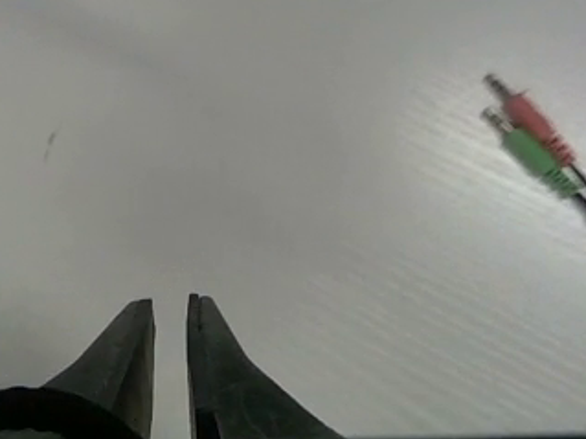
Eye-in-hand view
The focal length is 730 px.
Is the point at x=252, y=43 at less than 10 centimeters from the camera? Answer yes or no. No
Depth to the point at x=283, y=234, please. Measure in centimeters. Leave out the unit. 30.8
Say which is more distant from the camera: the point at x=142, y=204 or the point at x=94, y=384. point at x=142, y=204
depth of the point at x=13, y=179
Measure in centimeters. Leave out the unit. 31.7
